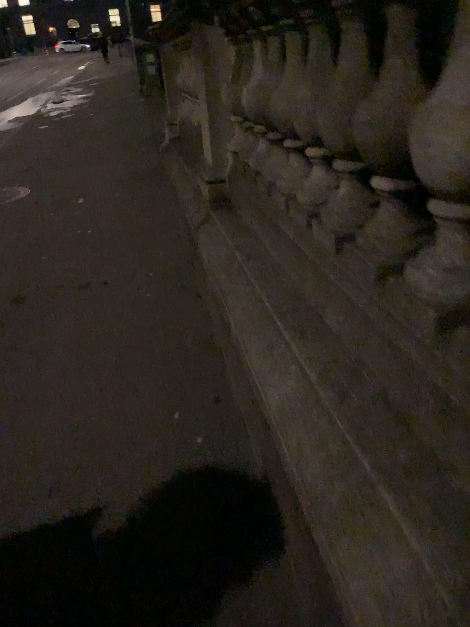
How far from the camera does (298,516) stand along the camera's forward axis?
45.3 inches

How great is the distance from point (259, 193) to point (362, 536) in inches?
64.6

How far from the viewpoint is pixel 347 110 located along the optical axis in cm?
119

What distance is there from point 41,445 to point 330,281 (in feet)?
4.23

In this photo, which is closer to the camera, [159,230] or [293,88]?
[293,88]

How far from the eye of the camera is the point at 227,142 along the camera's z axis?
270 centimetres

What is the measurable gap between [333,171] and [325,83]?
0.81 feet

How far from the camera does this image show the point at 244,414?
6.19 ft

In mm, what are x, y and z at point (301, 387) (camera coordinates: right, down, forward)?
(171, 204, 1321)

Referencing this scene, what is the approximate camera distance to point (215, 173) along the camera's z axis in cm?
286

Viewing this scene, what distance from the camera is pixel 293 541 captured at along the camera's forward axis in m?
1.30

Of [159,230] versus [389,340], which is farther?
[159,230]

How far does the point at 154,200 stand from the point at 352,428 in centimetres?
386

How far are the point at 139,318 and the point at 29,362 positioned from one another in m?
0.59

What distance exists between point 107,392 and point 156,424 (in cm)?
33

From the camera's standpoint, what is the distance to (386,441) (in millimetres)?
1015

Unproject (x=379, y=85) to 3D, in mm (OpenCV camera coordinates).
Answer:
(330, -501, 1178)

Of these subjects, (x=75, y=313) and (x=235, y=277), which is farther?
(x=75, y=313)

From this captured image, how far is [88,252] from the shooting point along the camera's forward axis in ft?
12.3

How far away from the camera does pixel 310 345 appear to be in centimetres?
142

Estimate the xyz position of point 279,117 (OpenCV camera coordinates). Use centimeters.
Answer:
(16, -68, 185)

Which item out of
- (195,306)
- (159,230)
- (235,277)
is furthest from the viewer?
(159,230)

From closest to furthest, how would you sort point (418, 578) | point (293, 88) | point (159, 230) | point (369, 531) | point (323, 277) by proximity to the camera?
point (418, 578), point (369, 531), point (323, 277), point (293, 88), point (159, 230)
